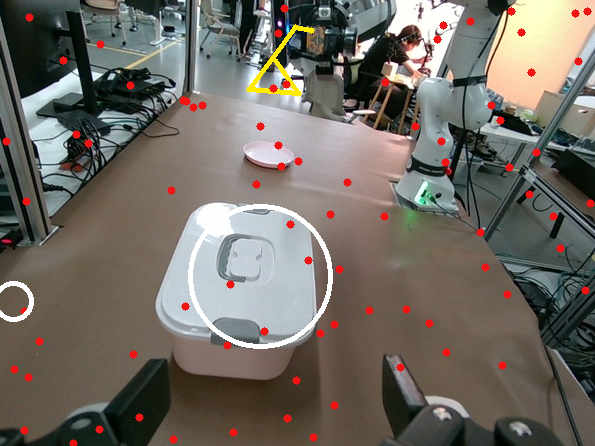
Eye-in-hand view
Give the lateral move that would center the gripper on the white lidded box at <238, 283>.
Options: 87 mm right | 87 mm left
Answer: 87 mm left
